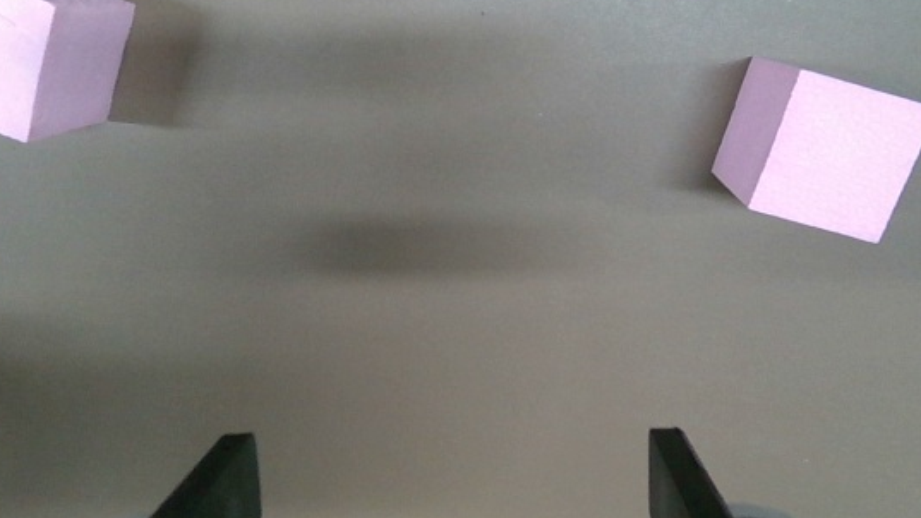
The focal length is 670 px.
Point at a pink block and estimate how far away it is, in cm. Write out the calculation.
Position in the image: (817, 151)
Edges: (730, 126), (908, 176)
Apparent span = sqrt((908 - 730)^2 + (176 - 126)^2) = 185 px
Real span ≈ 7.6 cm
Distance = focal length * real span / apparent span = 670 * 7.6 / 185 = 27.5 cm
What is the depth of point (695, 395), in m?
0.366
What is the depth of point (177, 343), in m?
0.373
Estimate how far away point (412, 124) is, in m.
0.330
